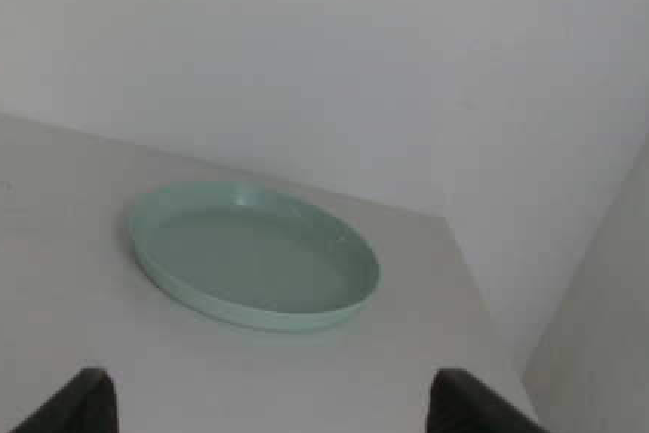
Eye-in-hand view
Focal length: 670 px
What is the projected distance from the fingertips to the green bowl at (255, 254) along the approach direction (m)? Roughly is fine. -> about 0.38 metres
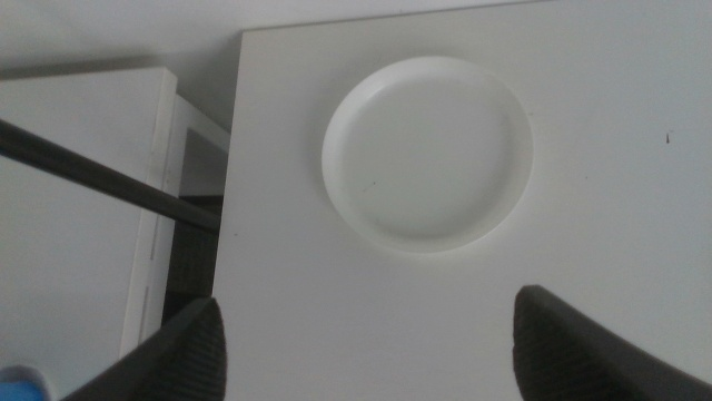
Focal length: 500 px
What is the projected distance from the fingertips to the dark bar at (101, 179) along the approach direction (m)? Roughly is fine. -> about 0.23 metres
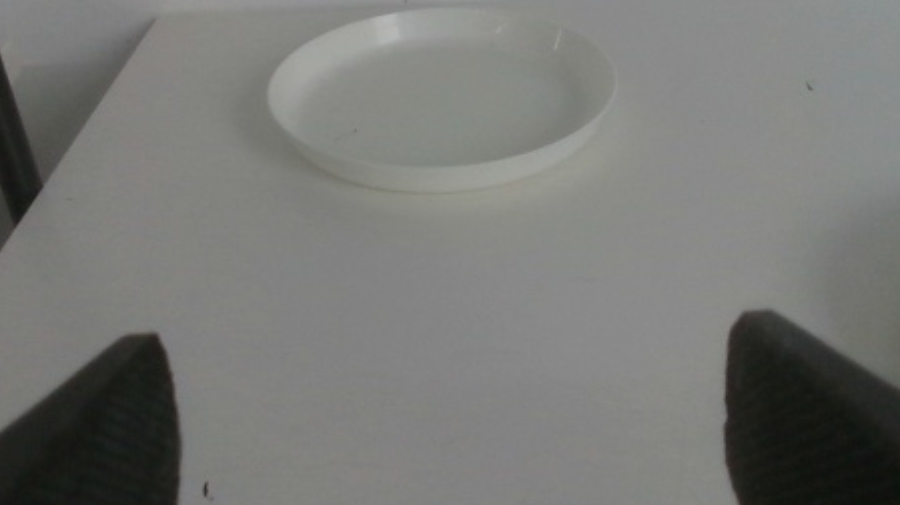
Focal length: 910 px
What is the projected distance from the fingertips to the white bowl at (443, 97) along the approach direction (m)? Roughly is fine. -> about 0.39 metres
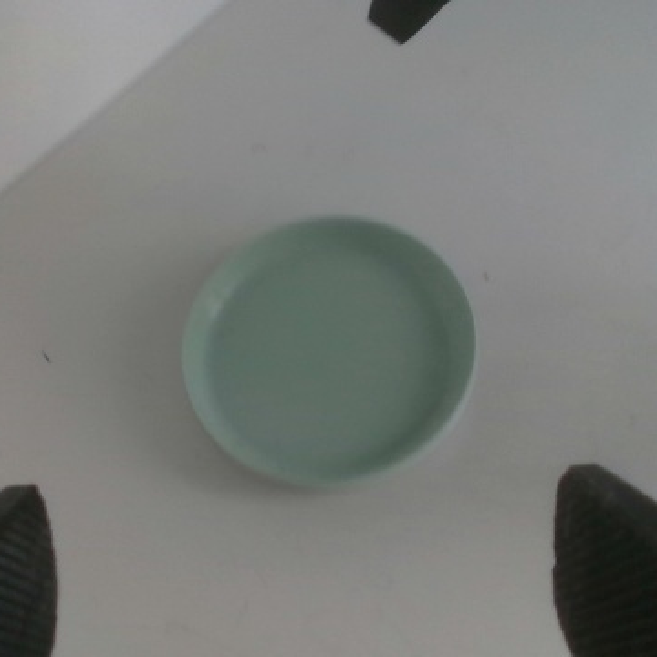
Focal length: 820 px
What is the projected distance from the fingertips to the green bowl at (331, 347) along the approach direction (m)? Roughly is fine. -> about 0.41 metres
